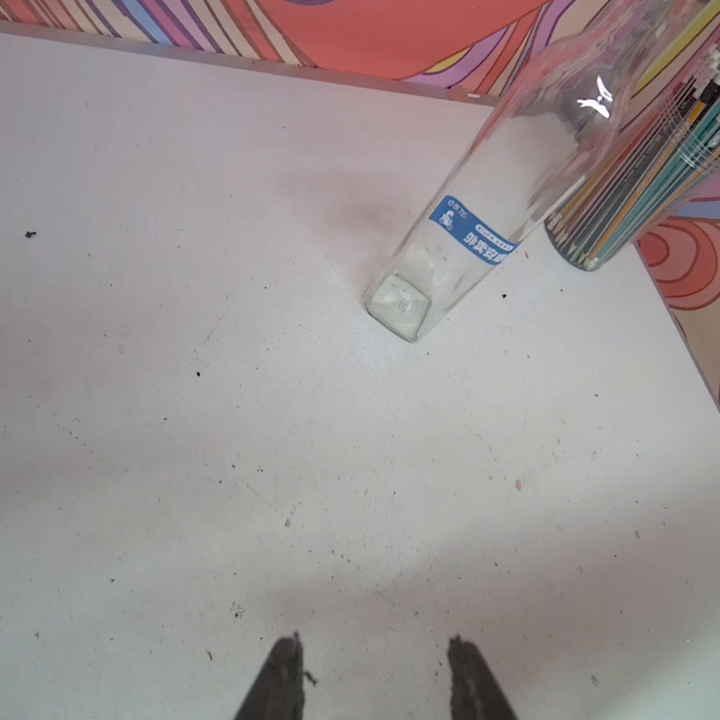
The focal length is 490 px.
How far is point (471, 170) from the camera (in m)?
0.27
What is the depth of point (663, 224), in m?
0.63
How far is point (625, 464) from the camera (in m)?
0.44
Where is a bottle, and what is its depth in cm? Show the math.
Location: (542, 142)
Edge pixels: (496, 106), (590, 171)
Apparent size = √((590 - 496)² + (171 - 106)²) = 114 px
Actual size ≈ 5.7 cm
Distance from the camera = focal length × actual size / apparent size = 490 × 5.7 / 114 = 24.5 cm
